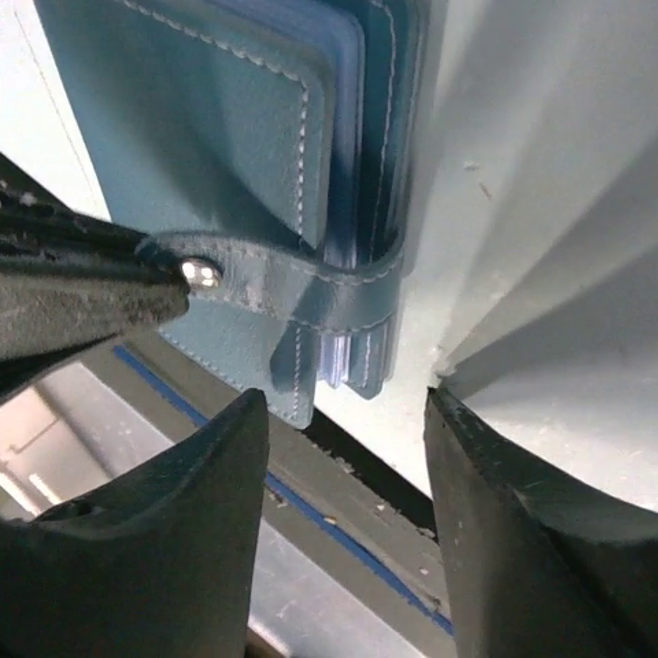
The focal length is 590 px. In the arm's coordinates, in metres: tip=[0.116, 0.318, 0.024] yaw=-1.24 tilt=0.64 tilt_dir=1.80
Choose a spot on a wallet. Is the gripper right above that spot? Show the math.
Wallet: pixel (240, 96)
Going straight down, the gripper lands at: (357, 387)
Offset right in the picture ≈ -0.013 m
Offset up in the picture ≈ 0.079 m
Picture right, in the arm's axes = (cos(yaw), sin(yaw)) = (cos(-1.24), sin(-1.24)) = (0.325, -0.946)
Picture up, in the arm's axes = (-sin(yaw), cos(yaw)) = (0.946, 0.325)
Move = offset right · picture right + offset up · picture up = -0.013 · (0.325, -0.946) + 0.079 · (0.946, 0.325) = (0.071, 0.038) m
New position = tip + move = (0.116, 0.318) + (0.071, 0.038) = (0.187, 0.356) m
Distance to move = √(0.071² + 0.038²) = 0.081 m
Lined up (within 0.02 m)? 0.081 ≥ 0.02, so no
